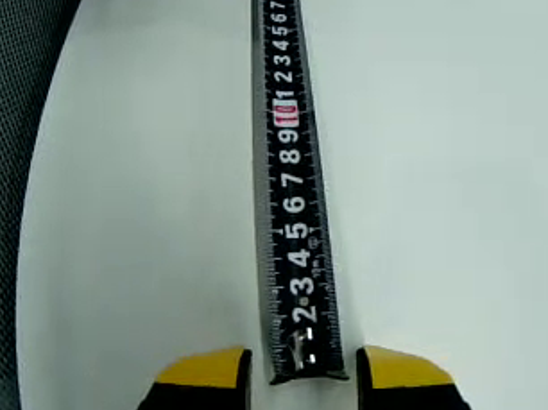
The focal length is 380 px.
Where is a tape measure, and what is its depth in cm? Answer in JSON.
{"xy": [294, 249], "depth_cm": 13.4}
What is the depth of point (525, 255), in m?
0.142
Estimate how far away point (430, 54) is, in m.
0.183
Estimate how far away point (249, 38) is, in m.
0.189
